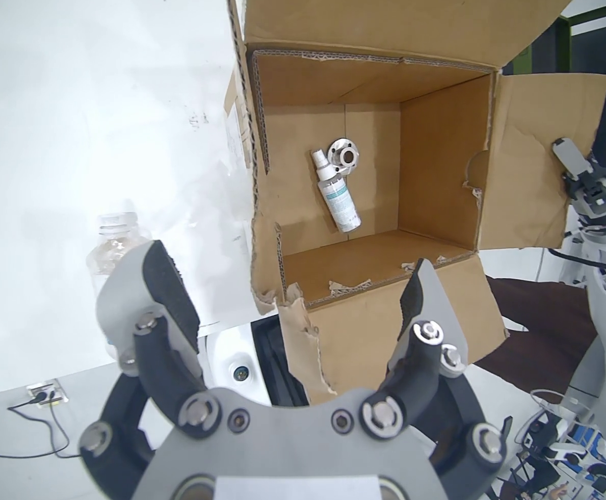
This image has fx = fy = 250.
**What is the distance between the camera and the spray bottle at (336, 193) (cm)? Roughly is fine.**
35

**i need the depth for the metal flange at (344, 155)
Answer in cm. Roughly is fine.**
36

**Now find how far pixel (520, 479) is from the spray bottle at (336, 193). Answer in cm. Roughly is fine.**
534

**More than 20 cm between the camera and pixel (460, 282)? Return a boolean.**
true

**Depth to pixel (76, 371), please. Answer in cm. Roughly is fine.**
32

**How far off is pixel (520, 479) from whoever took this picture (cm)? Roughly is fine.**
312

